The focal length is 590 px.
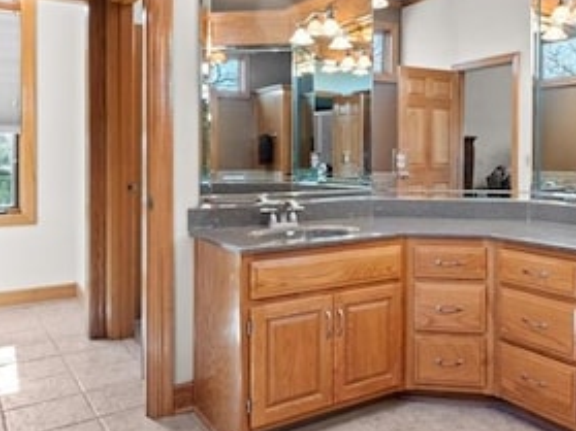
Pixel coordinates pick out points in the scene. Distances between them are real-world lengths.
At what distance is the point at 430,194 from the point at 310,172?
0.66 meters

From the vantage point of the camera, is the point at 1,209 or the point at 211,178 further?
the point at 1,209

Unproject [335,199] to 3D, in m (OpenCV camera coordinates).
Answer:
(0.27, -0.09, 3.15)

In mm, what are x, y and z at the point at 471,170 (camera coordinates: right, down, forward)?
(999, -245, 3075)

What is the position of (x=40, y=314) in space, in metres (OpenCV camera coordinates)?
(-1.68, 0.67, 4.63)

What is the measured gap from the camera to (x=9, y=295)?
487 centimetres

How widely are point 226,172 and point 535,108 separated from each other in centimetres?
161

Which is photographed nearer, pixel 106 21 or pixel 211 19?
pixel 211 19

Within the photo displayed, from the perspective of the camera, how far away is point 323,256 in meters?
2.50

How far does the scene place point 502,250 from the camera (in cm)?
254

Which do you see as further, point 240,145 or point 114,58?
point 114,58

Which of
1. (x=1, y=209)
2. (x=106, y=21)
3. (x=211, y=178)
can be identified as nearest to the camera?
(x=211, y=178)

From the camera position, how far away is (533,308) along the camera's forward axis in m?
2.41

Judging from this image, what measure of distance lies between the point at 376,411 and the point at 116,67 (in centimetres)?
251

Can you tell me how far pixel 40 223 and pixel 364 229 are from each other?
3094mm

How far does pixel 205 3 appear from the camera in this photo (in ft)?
9.14

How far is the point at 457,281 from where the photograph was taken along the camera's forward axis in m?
2.65

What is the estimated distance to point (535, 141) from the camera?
9.56ft

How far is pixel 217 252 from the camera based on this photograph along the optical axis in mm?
2593

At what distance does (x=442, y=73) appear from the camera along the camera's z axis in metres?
3.07

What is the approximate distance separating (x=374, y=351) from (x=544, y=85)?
5.22 feet

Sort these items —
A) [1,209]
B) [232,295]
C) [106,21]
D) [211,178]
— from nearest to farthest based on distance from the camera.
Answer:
[232,295] < [211,178] < [106,21] < [1,209]

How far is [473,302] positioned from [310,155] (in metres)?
1.14
